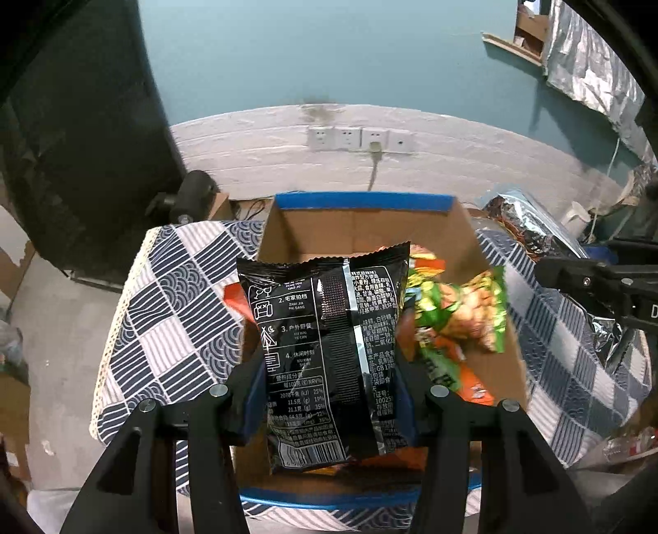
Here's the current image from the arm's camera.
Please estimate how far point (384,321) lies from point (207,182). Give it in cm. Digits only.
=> 95.0
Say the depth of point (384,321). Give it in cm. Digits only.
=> 10.3
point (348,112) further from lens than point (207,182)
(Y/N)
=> N
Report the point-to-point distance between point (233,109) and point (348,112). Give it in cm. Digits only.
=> 36.5
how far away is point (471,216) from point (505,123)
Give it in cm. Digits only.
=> 44.0
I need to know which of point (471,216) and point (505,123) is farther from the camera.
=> point (471,216)
